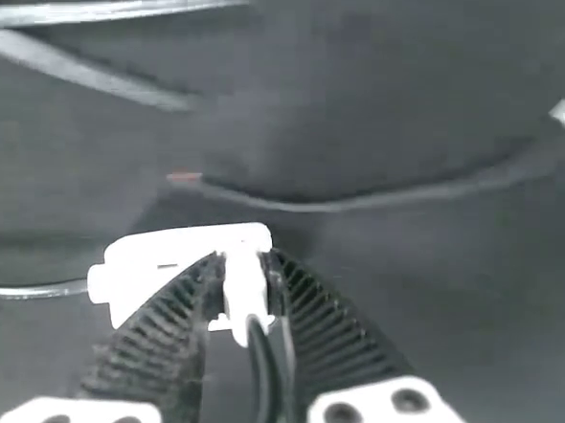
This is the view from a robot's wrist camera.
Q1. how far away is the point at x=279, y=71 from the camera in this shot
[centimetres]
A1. 13.0 cm

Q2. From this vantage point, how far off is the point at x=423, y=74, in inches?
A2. 5.1 in

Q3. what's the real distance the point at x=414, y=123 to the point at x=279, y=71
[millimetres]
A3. 45 mm

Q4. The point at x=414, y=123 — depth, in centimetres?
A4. 13.6 cm

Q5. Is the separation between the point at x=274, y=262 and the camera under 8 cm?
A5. no

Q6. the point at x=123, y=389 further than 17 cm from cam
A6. no

